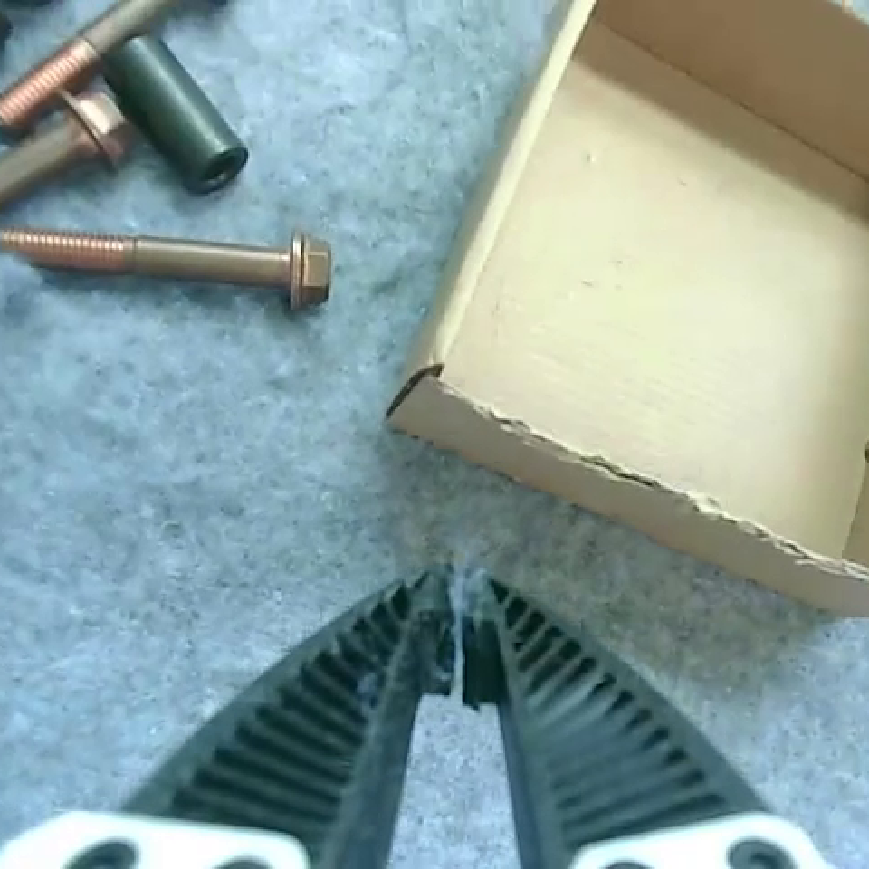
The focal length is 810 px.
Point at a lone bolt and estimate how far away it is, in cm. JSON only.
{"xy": [171, 257], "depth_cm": 19.6}
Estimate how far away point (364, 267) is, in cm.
21.9
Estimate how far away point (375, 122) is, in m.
0.227
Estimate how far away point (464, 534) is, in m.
0.216
